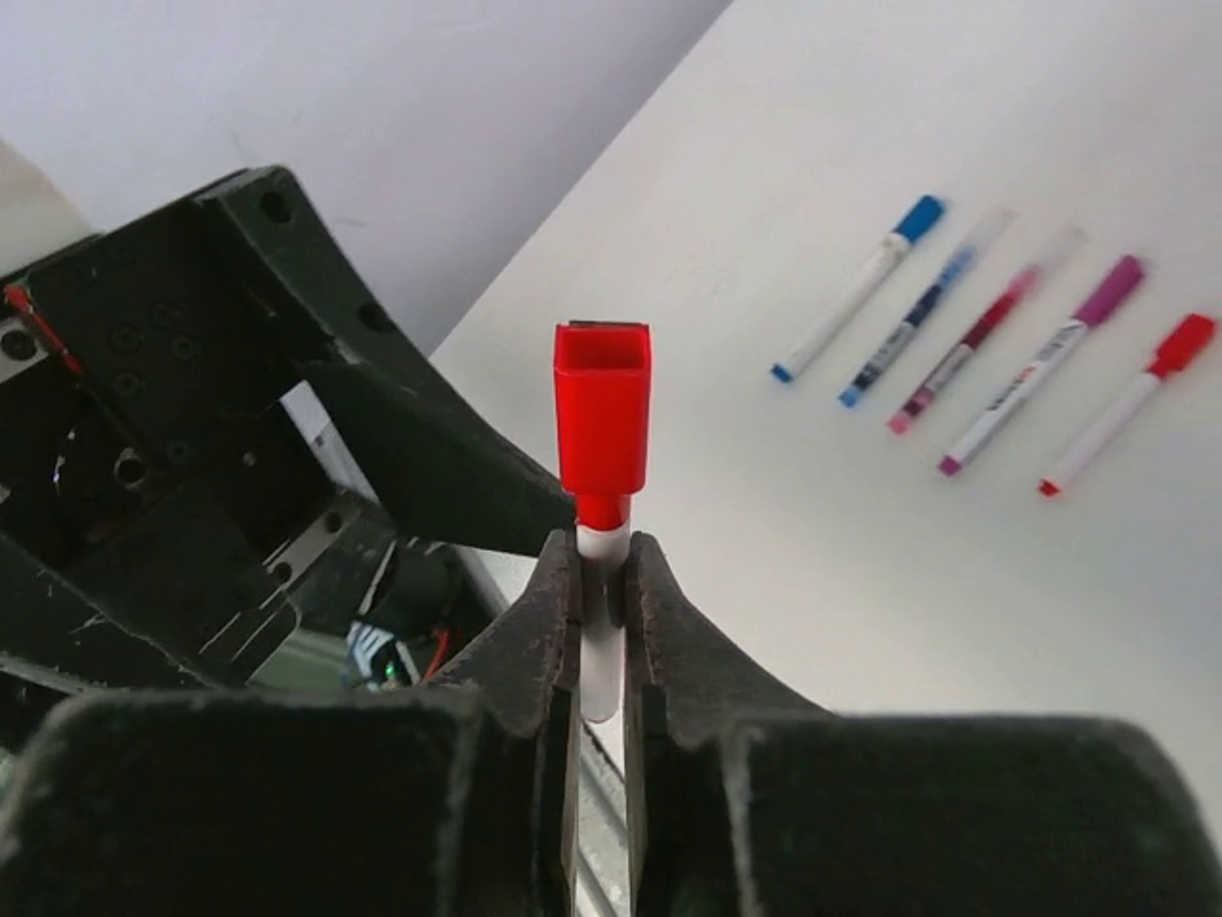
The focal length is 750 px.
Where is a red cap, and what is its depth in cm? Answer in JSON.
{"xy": [600, 354], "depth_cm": 10.3}
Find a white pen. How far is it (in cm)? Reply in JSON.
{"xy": [927, 211], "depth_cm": 45.0}
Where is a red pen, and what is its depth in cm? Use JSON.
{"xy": [1062, 247], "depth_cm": 40.0}
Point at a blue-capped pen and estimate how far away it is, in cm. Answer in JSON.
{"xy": [995, 220], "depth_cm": 43.1}
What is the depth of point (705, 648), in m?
0.090
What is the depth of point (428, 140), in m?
0.685
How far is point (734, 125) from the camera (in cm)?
61.3
